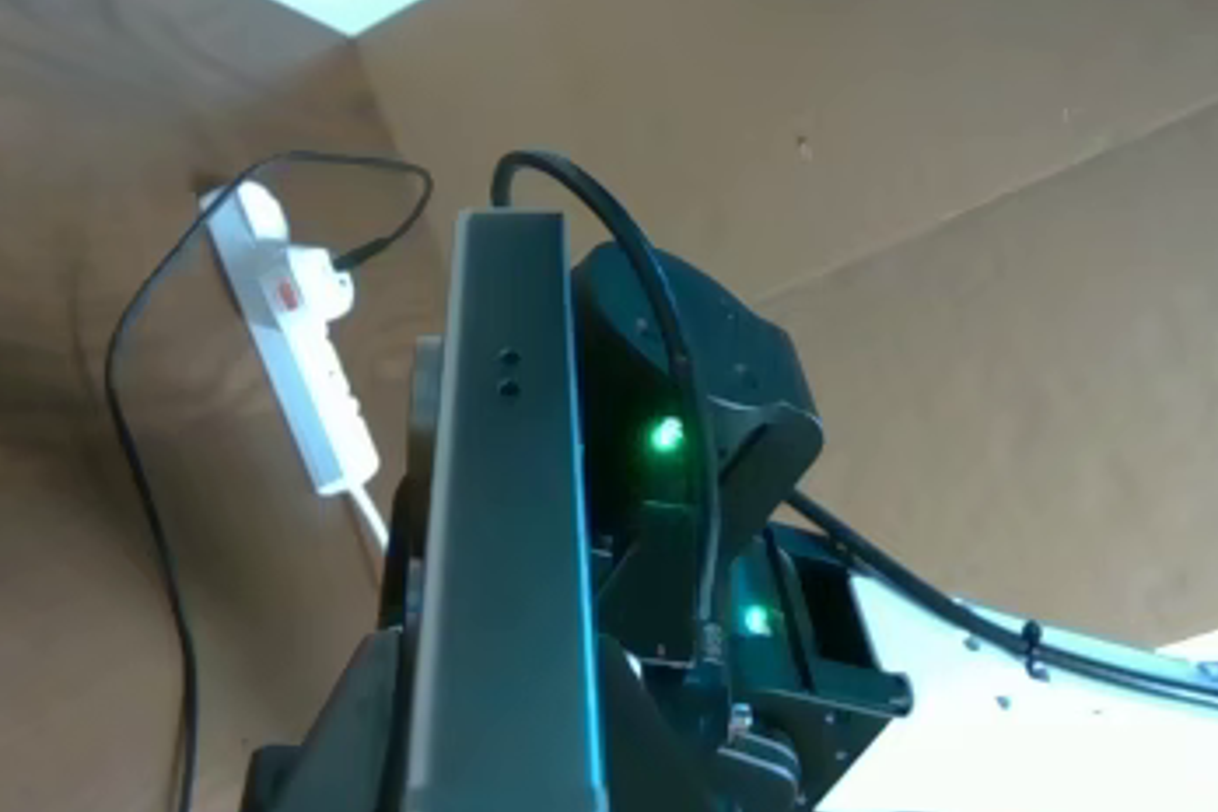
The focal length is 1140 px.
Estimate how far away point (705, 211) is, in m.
1.043
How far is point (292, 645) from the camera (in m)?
0.618
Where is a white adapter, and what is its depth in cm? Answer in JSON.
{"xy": [292, 288], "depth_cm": 70.0}
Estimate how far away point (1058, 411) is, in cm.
96.6
